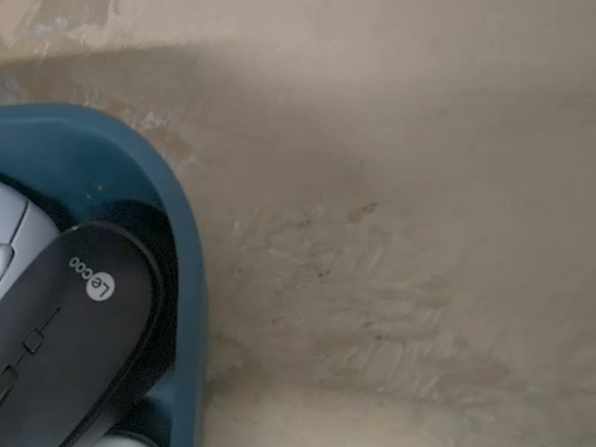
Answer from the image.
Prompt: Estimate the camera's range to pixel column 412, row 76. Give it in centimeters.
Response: 20.4

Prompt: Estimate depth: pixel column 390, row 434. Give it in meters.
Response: 0.174

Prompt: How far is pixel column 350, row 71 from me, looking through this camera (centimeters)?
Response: 20.6

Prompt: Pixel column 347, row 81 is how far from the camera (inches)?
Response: 8.1

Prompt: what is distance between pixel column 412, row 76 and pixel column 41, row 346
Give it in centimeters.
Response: 15.5

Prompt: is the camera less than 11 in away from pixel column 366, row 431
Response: yes

